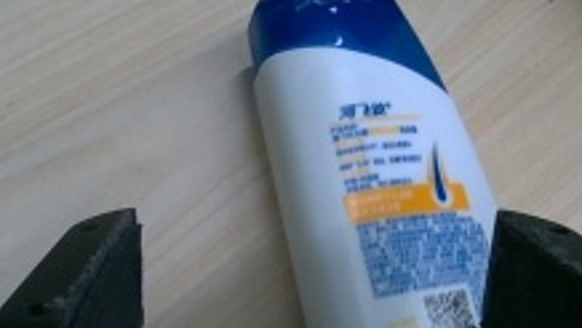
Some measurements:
Is the bottle at x=393, y=252 nearer to the camera than the spot at x=169, y=286, or the other way round? -> bottle at x=393, y=252
What distance is the spot at x=134, y=172 from the camera at in m? -> 0.170
What is the distance between the camera and the spot at x=580, y=214 in m? -> 0.195
